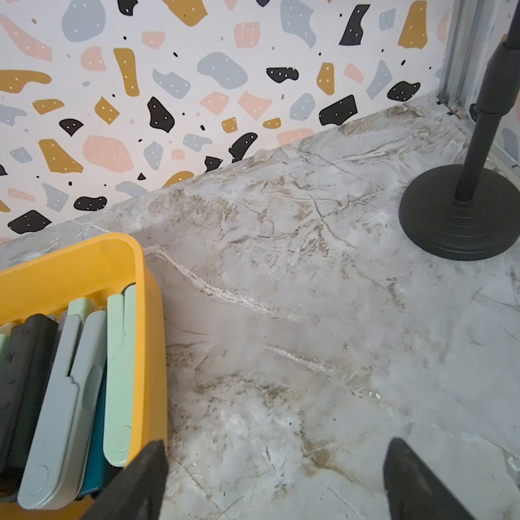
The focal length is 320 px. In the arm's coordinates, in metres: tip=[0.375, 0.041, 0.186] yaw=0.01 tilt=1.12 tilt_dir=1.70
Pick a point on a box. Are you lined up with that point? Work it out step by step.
Box: at (3, 295)
Spot straight below the gripper: (331, 499)
Gap right in the picture: about -0.330 m
Gap up in the picture: about 0.167 m
Picture right, in the arm's axes = (cos(yaw), sin(yaw)) = (cos(0.01), sin(0.01)) = (1.000, 0.010)
Picture up, in the arm's axes = (-sin(yaw), cos(yaw)) = (-0.010, 1.000)
Move = gap right * picture right + gap up * picture up = -0.330 * (1.000, 0.010) + 0.167 * (-0.010, 1.000) = (-0.332, 0.164) m
Target = tip + move = (0.375, 0.041) + (-0.332, 0.164) = (0.043, 0.205) m
Length of the move = sqrt((-0.332)^2 + 0.164^2) = 0.370 m
Lined up (within 0.02 m)? 0.370 >= 0.02, so no
